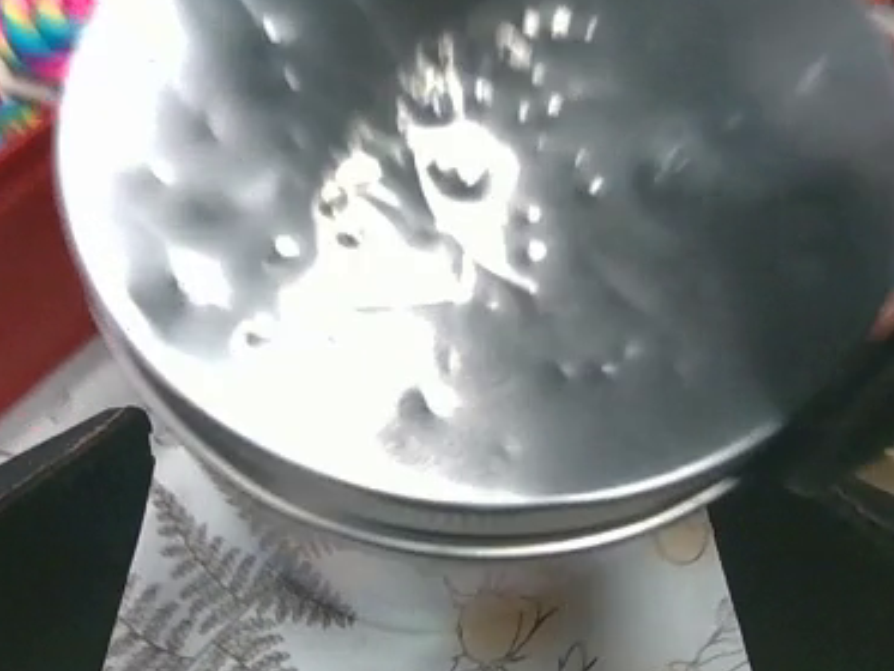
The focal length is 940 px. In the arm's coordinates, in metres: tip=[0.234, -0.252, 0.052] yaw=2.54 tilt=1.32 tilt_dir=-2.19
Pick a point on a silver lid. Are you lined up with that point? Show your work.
Silver lid: at (487, 154)
Spot straight below the gripper: (425, 433)
Error right in the picture: about 0.001 m
Error up in the picture: about 0.004 m
Picture right, in the arm's axes = (cos(yaw), sin(yaw)) = (cos(2.54), sin(2.54)) = (-0.824, 0.566)
Picture up, in the arm's axes = (-sin(yaw), cos(yaw)) = (-0.566, -0.824)
Move = error right * picture right + error up * picture up = 0.001 * (-0.824, 0.566) + 0.004 * (-0.566, -0.824) = (-0.003, -0.003) m
New position = tip + move = (0.234, -0.252) + (-0.003, -0.003) = (0.231, -0.255) m
Distance to move = sqrt((-0.003)^2 + (-0.003)^2) = 0.004 m
Lined up (within 0.02 m)? 0.004 < 0.02, so yes
